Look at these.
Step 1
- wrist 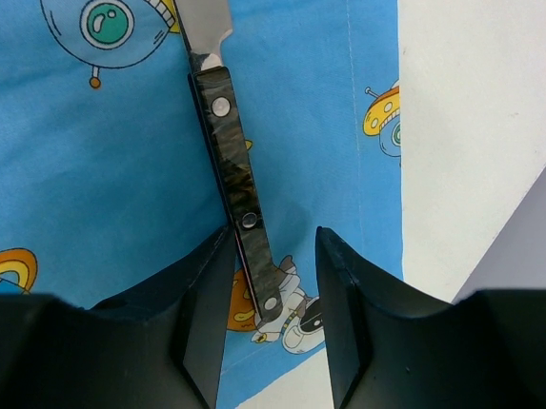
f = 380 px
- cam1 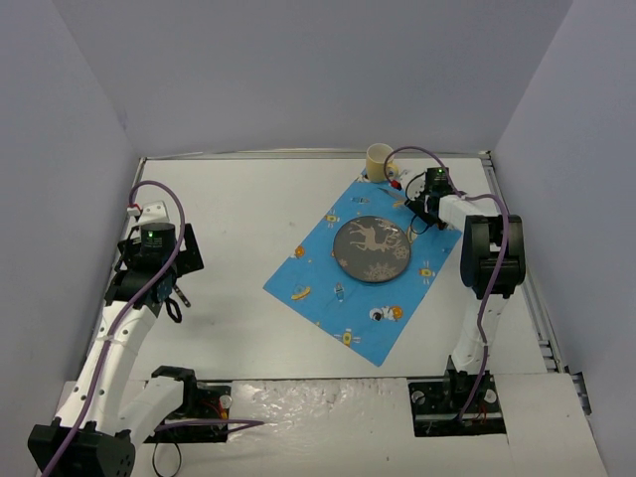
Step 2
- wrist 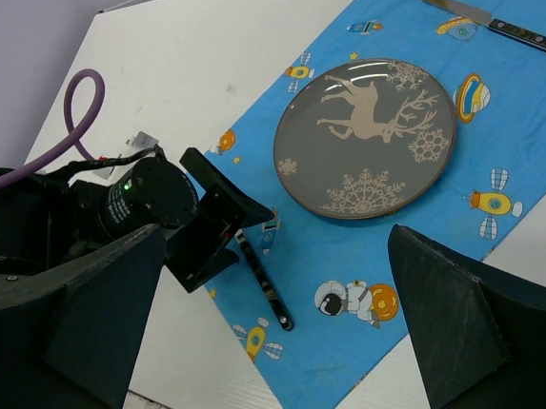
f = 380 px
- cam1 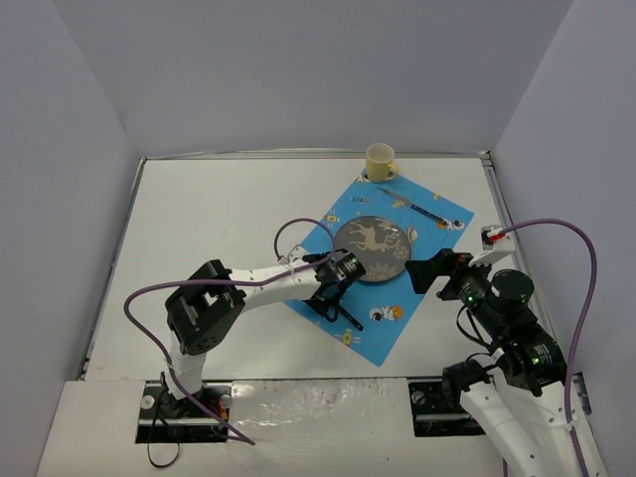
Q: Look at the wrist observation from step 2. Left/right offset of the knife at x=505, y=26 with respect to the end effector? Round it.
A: 10in right
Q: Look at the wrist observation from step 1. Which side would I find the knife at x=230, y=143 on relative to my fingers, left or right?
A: left
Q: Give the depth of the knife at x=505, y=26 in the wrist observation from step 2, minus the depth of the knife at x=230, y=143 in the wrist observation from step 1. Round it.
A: 12in
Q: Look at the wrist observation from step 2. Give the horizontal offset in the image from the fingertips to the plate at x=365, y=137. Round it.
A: 4in right
